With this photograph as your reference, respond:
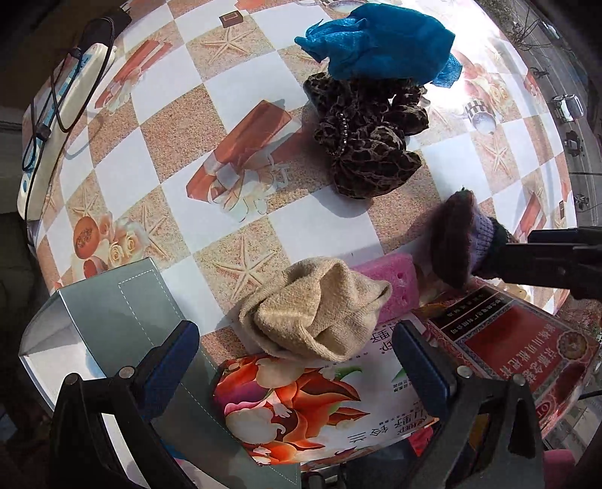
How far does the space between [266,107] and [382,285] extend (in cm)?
14.5

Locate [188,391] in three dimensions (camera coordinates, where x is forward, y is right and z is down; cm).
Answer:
(12.9, -7.5, 9.4)

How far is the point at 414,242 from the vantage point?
0.536 ft

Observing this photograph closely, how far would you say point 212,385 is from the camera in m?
0.158

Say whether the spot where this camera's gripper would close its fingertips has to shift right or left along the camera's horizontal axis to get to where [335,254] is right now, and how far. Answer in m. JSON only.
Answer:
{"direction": "right", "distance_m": 0.029}

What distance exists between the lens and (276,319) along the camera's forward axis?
105mm

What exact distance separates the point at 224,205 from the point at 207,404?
0.149 meters

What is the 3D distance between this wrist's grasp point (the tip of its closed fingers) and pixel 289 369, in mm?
42

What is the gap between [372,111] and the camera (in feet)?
0.410

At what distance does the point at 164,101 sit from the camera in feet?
0.457

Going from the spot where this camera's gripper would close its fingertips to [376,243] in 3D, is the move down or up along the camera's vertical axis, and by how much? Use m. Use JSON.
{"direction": "up", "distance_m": 0.044}

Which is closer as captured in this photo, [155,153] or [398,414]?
[398,414]

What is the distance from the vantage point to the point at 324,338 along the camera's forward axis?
0.105 m

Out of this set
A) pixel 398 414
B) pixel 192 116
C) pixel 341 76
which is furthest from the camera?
pixel 192 116

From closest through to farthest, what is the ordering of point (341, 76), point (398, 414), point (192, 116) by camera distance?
1. point (341, 76)
2. point (398, 414)
3. point (192, 116)

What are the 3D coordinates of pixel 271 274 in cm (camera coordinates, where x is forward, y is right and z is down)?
(16.8, -1.7, 1.3)

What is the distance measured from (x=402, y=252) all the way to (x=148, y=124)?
235mm

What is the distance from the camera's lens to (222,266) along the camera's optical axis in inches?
6.58

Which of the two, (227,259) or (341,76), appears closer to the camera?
(341,76)

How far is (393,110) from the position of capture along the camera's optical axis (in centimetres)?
12.1

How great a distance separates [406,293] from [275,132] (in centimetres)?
14.8

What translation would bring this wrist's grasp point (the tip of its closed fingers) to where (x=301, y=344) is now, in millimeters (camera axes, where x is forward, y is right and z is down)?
(-31, 3, 5)

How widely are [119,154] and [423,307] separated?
298mm

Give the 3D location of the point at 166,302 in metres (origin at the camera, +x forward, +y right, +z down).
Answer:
(0.160, -0.102, 0.036)

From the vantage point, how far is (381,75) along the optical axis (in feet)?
0.318

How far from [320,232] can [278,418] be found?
130 mm

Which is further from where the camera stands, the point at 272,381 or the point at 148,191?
the point at 148,191
